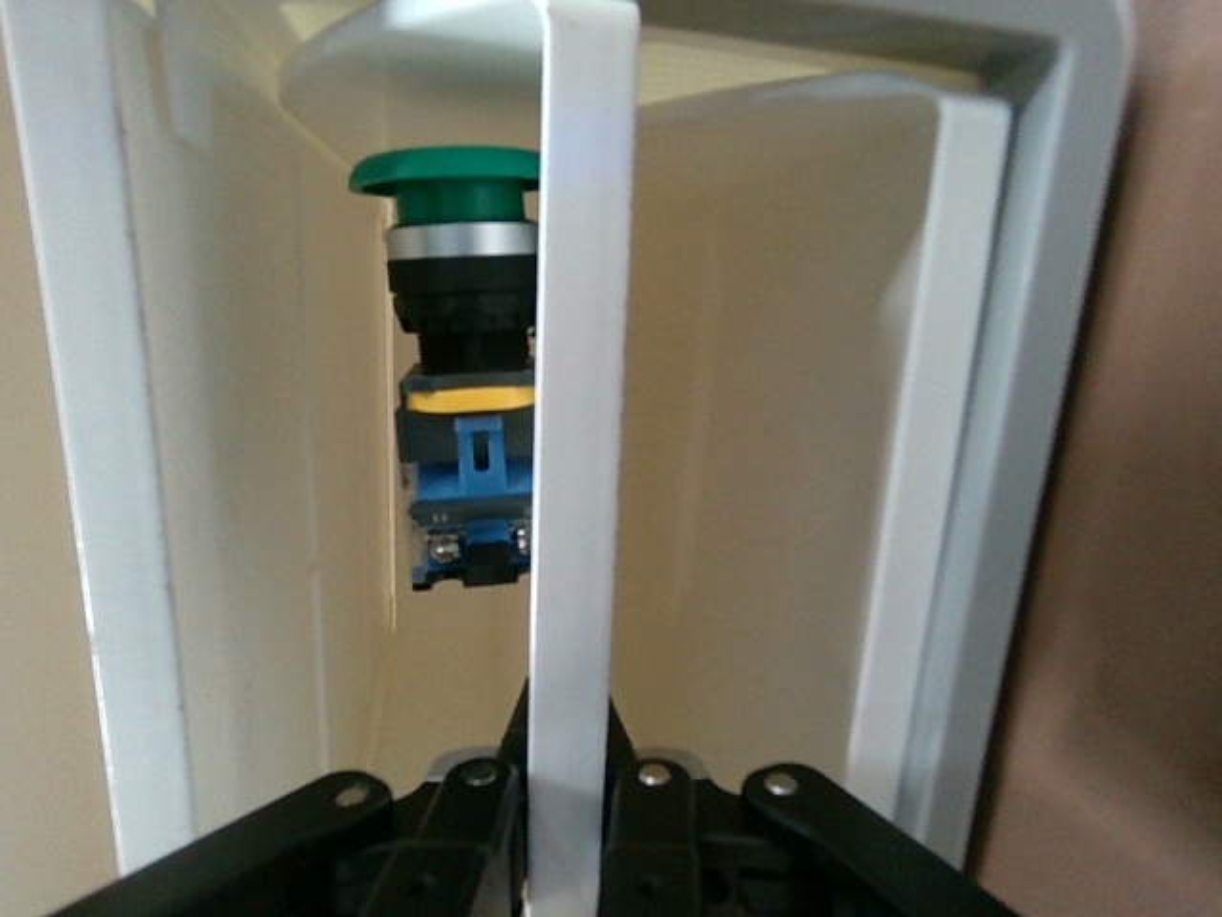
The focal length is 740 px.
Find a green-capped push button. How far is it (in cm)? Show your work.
Pixel: (434, 182)
Edges: (444, 148), (444, 222)
Size in the image = 222 - 148 = 74 px
Actual size ≈ 1.2 cm
Distance = focal length · actual size / size in the image = 740 · 1.2 / 74 = 12.0 cm
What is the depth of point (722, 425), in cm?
21.9
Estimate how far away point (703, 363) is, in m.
0.234
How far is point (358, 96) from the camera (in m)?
0.127
